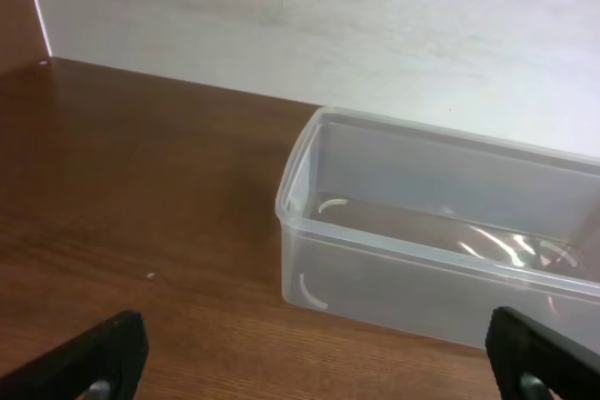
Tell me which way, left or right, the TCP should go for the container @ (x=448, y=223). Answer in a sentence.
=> Aligning the TCP with the container @ (x=448, y=223) requires a shift to the right.
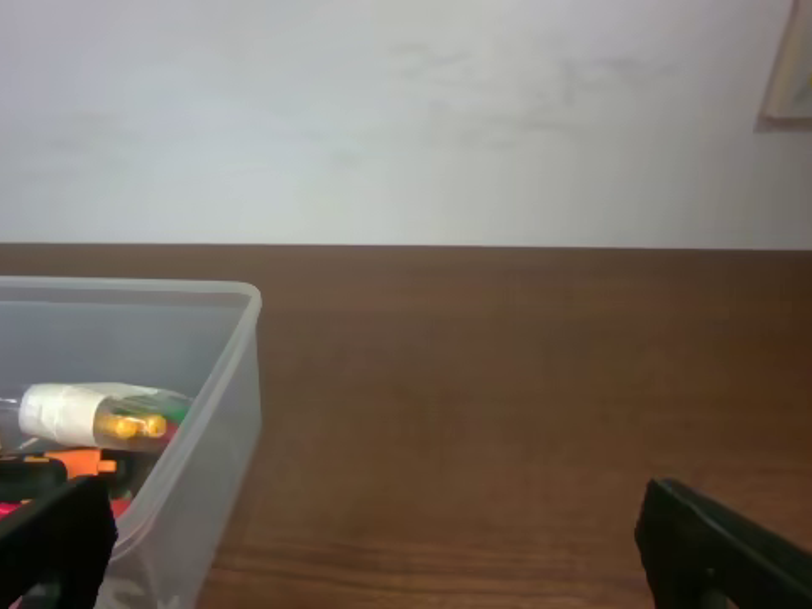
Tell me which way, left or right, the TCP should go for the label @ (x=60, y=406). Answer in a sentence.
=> Aligning the TCP with the label @ (x=60, y=406) requires a shift to the left.
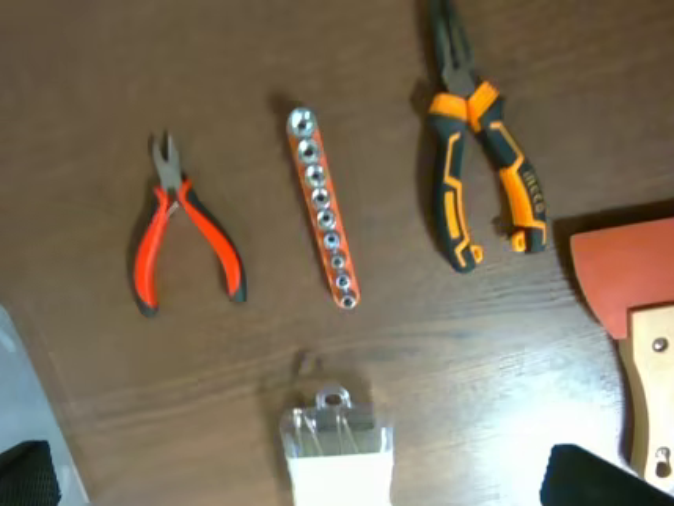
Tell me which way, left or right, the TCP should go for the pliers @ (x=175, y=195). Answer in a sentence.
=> Aligning the TCP with the pliers @ (x=175, y=195) requires a shift to the left.
